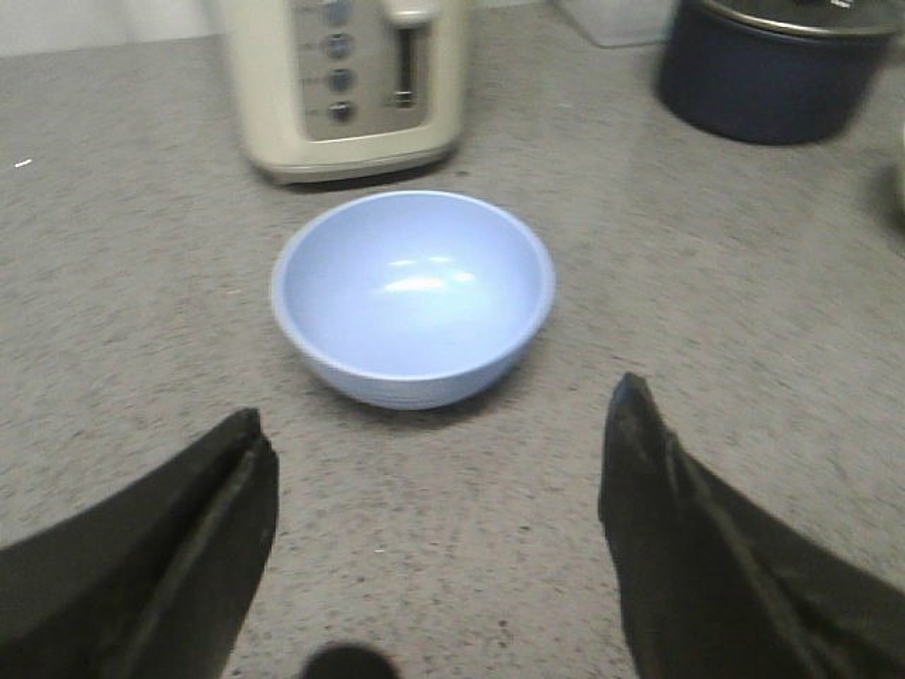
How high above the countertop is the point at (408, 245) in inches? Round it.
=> Relative to the countertop, the height of the point at (408, 245) is 1 in.
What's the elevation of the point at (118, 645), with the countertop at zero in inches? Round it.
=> Measured up from the countertop, the point at (118, 645) is at 8 in.
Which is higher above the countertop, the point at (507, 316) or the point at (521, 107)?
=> The one that's higher is the point at (507, 316).
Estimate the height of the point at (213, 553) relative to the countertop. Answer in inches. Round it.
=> The point at (213, 553) is 8 in above the countertop.
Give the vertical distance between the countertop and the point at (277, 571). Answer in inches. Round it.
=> The point at (277, 571) is 0 in above the countertop.
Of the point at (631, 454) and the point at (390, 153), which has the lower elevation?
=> The one that's lower is the point at (390, 153).
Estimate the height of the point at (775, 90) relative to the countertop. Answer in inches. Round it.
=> The point at (775, 90) is 2 in above the countertop.
